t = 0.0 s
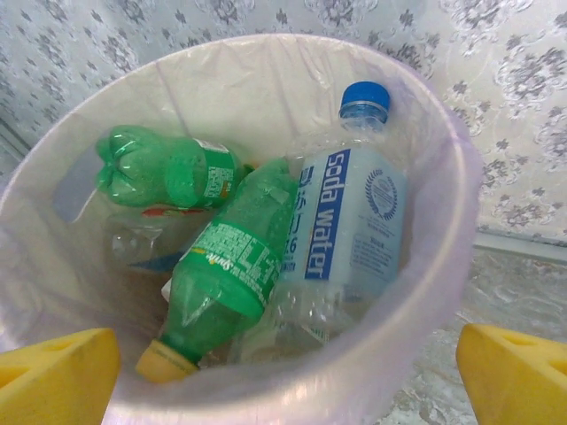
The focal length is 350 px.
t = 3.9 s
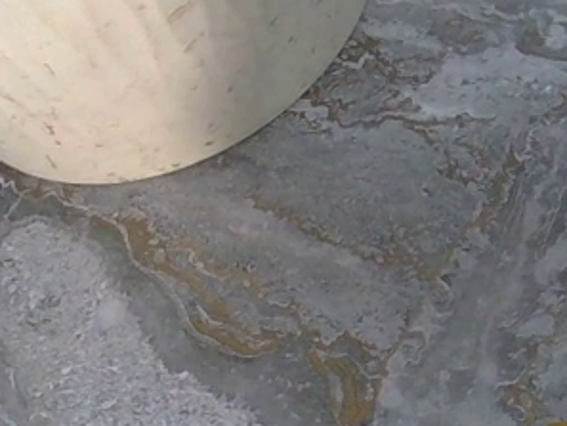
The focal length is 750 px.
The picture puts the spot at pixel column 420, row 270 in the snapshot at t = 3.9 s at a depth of 26.3 centimeters.
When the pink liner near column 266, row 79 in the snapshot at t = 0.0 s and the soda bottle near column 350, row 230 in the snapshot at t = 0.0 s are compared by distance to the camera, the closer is the soda bottle.
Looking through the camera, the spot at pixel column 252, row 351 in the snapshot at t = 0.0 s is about 19.6 centimeters away.
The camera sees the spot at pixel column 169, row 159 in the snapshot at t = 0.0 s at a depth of 26.3 centimeters.
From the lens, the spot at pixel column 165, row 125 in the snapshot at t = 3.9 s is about 26.6 centimeters away.
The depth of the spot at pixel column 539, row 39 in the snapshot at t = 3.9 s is 29.3 centimeters.
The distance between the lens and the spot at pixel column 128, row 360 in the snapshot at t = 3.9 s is 26.9 centimeters.
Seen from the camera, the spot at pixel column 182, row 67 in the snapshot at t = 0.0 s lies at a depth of 26.1 centimeters.
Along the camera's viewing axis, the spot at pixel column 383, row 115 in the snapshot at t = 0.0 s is 23.1 centimeters out.
